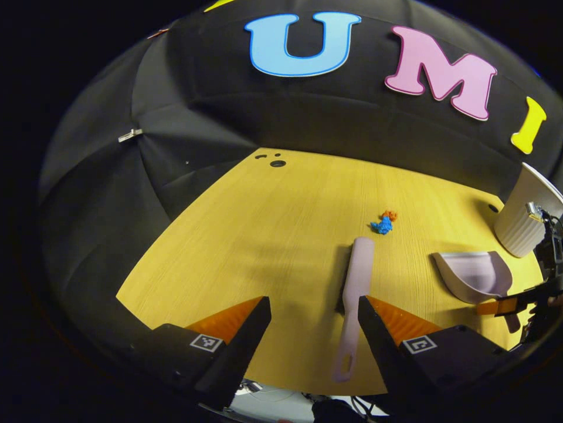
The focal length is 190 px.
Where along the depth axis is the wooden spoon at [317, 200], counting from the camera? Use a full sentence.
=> I can't tell, because I don't see any wooden spoon.
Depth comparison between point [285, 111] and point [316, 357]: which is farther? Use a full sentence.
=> Seen from the camera, of point [285, 111] and point [316, 357] the further one is point [285, 111].
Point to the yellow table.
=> [254, 235]
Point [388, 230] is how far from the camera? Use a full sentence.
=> The camera's distance to point [388, 230] comes out to 34.3 cm.
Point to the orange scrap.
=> [389, 214]
